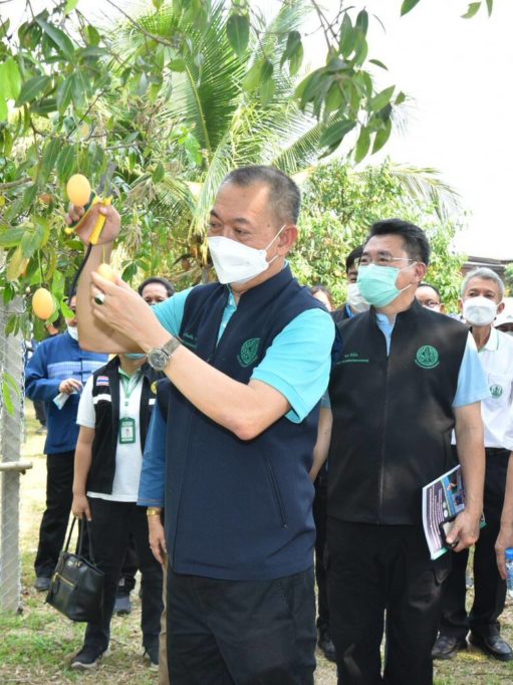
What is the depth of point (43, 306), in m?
2.28
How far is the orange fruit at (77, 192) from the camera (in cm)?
199.7
